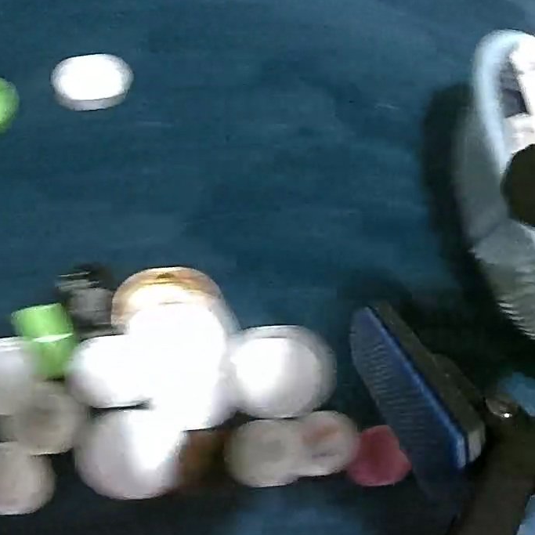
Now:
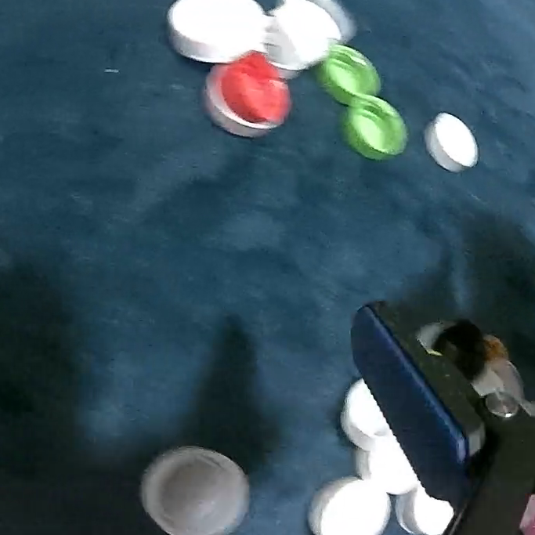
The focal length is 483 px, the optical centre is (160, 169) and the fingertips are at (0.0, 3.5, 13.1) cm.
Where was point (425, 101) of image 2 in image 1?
[64, 53]
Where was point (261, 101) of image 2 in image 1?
out of view
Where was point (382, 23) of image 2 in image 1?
out of view
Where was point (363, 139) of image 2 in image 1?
out of view
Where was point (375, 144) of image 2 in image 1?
out of view
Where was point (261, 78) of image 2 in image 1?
out of view
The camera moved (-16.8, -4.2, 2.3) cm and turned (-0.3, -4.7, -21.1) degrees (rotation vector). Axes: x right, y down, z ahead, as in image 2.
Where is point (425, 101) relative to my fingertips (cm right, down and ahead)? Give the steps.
In image 1: (64, 53)
Lens distortion: too large to triangulate
Estimated depth ≈ 26.4 cm
Right of the camera ≈ 16.4 cm
Down from the camera ≈ -4.2 cm
From the fingertips = (right, down, depth) - fingertips = (16.4, -4.2, 26.4) - (0.0, 3.5, 13.1) = (16.4, -7.7, 13.3) cm
Between the fingers? no
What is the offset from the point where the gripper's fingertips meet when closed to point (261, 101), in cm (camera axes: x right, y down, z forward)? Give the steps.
In image 1: out of view, so can't triangulate
Estimated depth ≈ 19.6 cm
Right of the camera = (x - centre x) · depth / focal length = (261 - 160) · 19.6 / 483 = 4.1 cm
Down from the camera = (y - centre y) · depth / focal length = (101 - 169) · 19.6 / 483 = -2.8 cm
From the fingertips = (right, down, depth) - fingertips = (4.1, -2.8, 19.6) - (0.0, 3.5, 13.1) = (4.1, -6.3, 6.5) cm
Between the fingers? no
